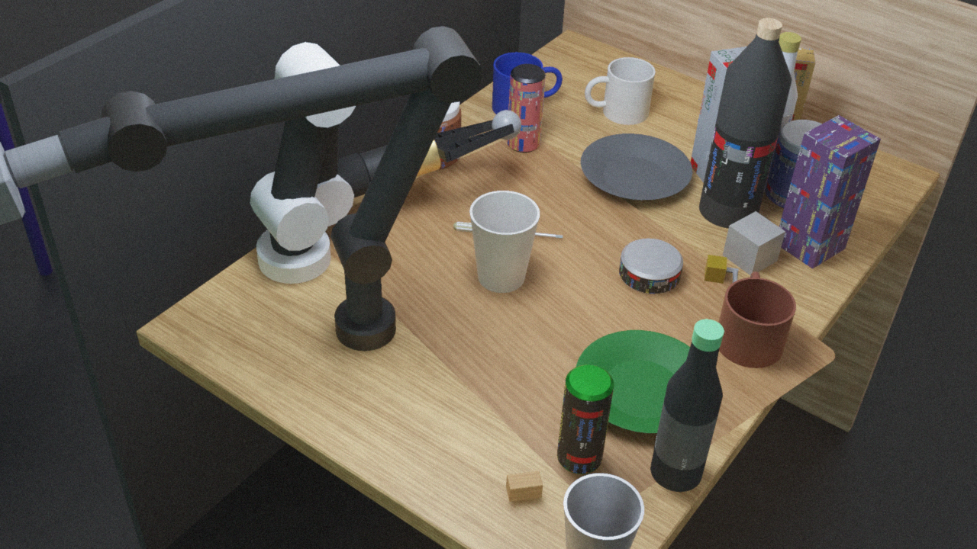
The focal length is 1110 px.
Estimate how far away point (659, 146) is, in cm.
174.1
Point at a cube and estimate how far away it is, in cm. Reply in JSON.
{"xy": [715, 268], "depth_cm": 151.6}
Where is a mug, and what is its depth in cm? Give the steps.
Location: (760, 308)
Edge pixels: (741, 365), (767, 279)
Size in the image = sqrt((767 - 741)^2 + (365 - 279)^2) = 90 px
True size ≈ 11.8 cm
Distance from the camera = focal length * true size / size in the image = 1110 * 11.8 / 90 = 145.5 cm
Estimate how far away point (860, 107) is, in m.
1.764
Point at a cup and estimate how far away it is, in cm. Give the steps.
Location: (500, 248)
Edge pixels: (504, 191), (504, 292)
Size in the image = 292 - 191 = 101 px
True size ≈ 13.6 cm
Distance from the camera = focal length * true size / size in the image = 1110 * 13.6 / 101 = 149.5 cm
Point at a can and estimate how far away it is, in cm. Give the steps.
Location: (650, 266)
Edge pixels: (620, 260), (681, 272)
Size in the image = sqrt((681 - 620)^2 + (272 - 260)^2) = 62 px
True size ≈ 8.3 cm
Distance from the camera = focal length * true size / size in the image = 1110 * 8.3 / 62 = 148.6 cm
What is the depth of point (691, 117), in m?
1.836
